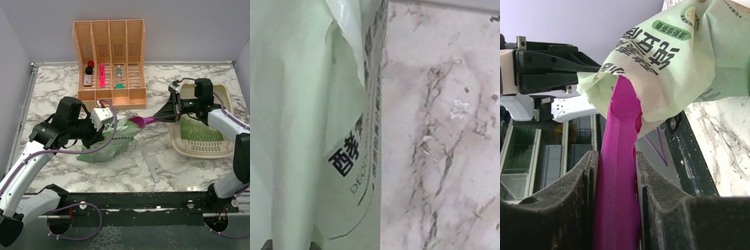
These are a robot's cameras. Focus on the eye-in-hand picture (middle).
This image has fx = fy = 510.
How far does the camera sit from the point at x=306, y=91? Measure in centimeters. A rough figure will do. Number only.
12
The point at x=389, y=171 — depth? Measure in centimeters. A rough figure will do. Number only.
35
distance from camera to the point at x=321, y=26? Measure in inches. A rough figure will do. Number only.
5
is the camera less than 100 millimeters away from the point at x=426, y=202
No
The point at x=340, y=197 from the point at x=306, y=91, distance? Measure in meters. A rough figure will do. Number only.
0.05
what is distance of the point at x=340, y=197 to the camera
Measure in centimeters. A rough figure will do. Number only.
16
